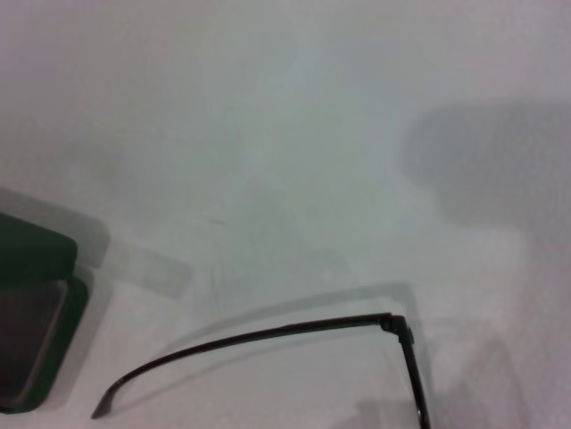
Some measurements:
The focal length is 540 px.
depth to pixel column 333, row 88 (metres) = 0.28
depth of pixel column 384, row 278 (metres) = 0.25
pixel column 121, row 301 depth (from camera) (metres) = 0.27
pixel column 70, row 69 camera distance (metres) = 0.32
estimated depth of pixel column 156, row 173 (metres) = 0.29
